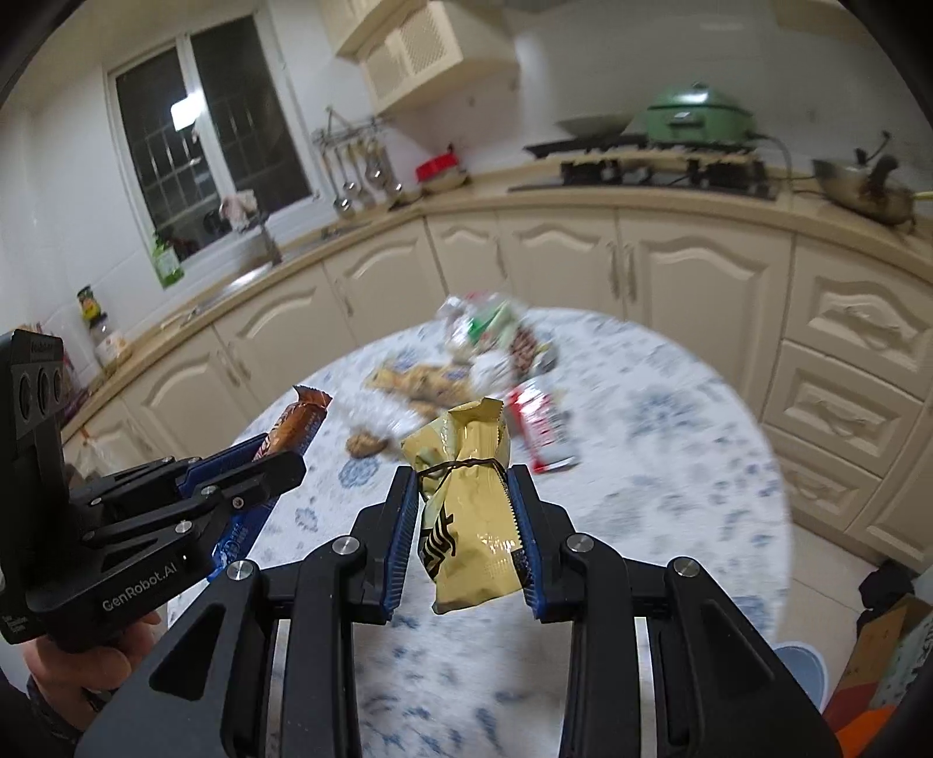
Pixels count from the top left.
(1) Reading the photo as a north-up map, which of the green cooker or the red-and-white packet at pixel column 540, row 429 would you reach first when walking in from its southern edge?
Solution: the red-and-white packet
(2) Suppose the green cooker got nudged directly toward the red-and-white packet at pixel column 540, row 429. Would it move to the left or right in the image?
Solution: left
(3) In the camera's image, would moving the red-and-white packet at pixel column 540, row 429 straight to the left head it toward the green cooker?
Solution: no
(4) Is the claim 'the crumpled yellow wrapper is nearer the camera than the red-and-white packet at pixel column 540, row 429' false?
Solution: no
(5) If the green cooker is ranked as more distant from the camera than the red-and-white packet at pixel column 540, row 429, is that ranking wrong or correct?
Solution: correct
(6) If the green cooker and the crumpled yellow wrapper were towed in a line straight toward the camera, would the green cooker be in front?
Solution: no
